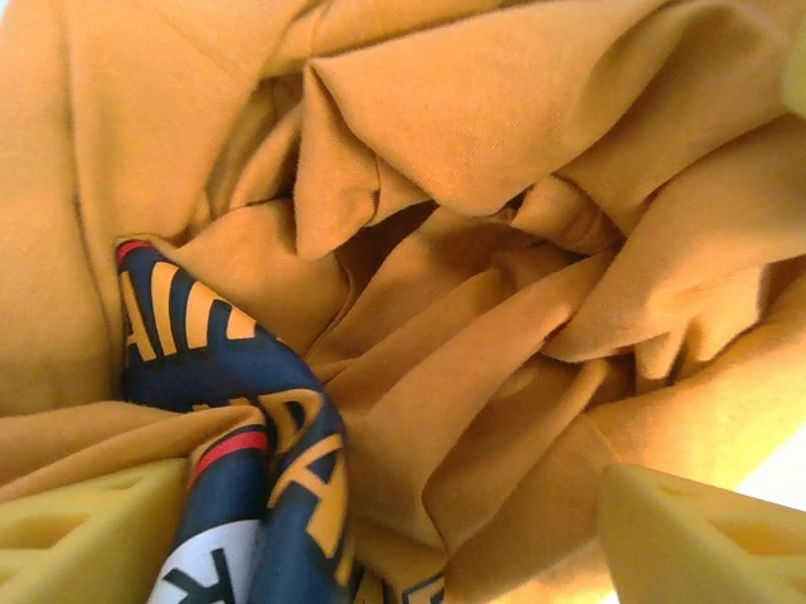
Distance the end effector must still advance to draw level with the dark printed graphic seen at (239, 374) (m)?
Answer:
0.007
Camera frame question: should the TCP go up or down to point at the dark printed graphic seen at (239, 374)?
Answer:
up
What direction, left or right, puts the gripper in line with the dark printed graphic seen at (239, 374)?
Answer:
left
